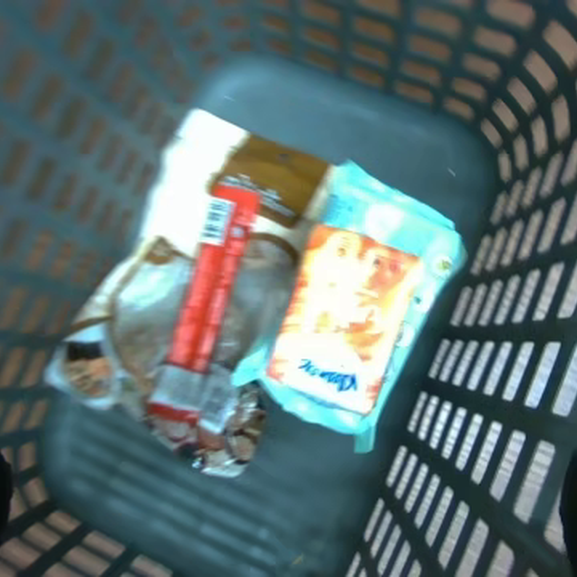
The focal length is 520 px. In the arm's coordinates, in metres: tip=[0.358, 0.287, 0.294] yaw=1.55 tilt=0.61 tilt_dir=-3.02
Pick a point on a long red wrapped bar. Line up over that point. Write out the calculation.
Long red wrapped bar: pixel (204, 297)
Going straight down, the gripper lands at: (308, 409)
Gap right in the picture ≈ -0.071 m
Gap up in the picture ≈ 0.065 m
Picture right, in the arm's axes = (cos(yaw), sin(yaw)) = (cos(1.55), sin(1.55)) = (0.021, 1.000)
Picture up, in the arm's axes = (-sin(yaw), cos(yaw)) = (-1.000, 0.021)
Move = gap right * picture right + gap up * picture up = -0.071 * (0.021, 1.000) + 0.065 * (-1.000, 0.021) = (-0.066, -0.070) m
New position = tip + move = (0.358, 0.287) + (-0.066, -0.070) = (0.292, 0.217) m
Distance to move = sqrt((-0.066)^2 + (-0.070)^2) = 0.096 m
Lined up before moving (within 0.02 m)? 0.096 >= 0.02, so no
